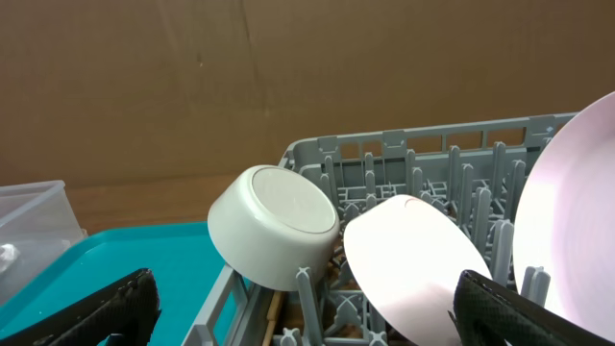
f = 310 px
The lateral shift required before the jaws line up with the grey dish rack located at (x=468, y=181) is 18.9 centimeters to the right.
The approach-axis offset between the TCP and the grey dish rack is 25.5 centimeters.
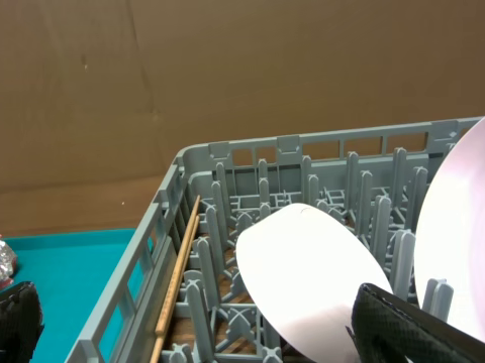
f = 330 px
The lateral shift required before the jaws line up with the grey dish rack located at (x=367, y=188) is 18.4 centimeters to the right.
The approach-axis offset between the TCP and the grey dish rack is 24.6 centimeters.
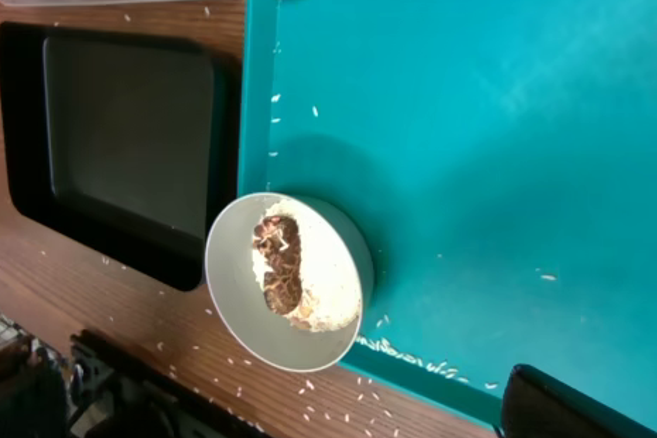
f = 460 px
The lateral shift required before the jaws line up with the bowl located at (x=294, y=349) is 0.7 centimeters to the right.
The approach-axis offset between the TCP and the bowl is 17.9 centimeters.
